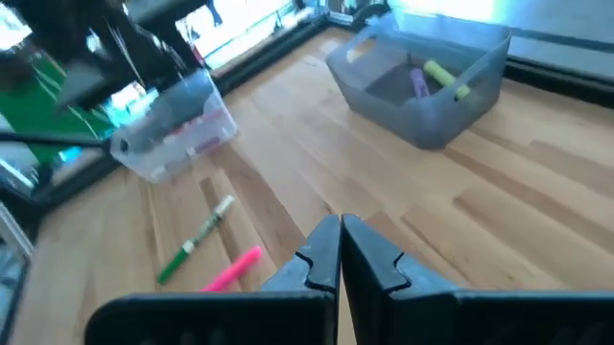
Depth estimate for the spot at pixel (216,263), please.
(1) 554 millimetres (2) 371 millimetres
2
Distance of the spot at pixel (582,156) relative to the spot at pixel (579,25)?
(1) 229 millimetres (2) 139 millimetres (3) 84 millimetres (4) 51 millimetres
1
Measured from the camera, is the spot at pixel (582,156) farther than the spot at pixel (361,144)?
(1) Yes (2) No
2
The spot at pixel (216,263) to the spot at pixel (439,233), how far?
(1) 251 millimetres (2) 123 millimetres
1
